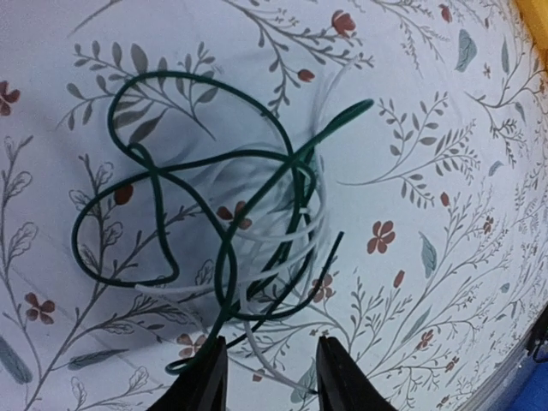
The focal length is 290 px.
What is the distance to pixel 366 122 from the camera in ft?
0.37

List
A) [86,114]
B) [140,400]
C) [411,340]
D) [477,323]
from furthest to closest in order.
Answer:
[477,323] → [411,340] → [140,400] → [86,114]

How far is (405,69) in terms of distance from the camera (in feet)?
0.38

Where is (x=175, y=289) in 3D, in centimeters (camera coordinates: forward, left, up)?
(9.7, 3.4, -3.2)

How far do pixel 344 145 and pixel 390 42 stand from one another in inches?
2.15

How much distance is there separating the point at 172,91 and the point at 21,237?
0.239 ft

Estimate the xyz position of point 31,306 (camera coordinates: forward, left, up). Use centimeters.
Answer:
(7.8, 8.9, -3.9)

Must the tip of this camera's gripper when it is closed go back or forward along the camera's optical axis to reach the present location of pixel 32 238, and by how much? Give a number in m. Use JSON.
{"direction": "back", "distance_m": 0.018}

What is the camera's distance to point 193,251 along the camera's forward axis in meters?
0.10

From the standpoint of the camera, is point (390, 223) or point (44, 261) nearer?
point (44, 261)

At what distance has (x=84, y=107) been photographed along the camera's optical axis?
0.08 m

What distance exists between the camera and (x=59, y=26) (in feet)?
0.22

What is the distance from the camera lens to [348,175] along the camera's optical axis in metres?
0.11

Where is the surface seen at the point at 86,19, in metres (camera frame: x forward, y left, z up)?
(0.069, 0.061, 0.060)

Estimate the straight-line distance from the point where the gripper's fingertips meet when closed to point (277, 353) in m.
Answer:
0.03

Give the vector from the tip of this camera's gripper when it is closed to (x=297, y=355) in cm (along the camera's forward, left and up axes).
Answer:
(2.9, -1.2, -2.0)

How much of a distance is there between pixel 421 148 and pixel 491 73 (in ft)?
0.31

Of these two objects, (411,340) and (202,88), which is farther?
(411,340)

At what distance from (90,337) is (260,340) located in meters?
0.07

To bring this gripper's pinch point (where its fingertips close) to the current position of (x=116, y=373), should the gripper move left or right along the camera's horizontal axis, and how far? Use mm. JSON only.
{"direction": "left", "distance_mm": 64}

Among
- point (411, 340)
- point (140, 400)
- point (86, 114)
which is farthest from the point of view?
point (411, 340)

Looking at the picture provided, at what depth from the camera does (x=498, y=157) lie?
0.15 m

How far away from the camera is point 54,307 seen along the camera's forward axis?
82mm

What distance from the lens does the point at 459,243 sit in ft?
0.49

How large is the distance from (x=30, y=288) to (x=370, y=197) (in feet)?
0.46

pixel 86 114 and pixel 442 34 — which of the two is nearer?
pixel 86 114

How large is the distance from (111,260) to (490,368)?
0.39 meters
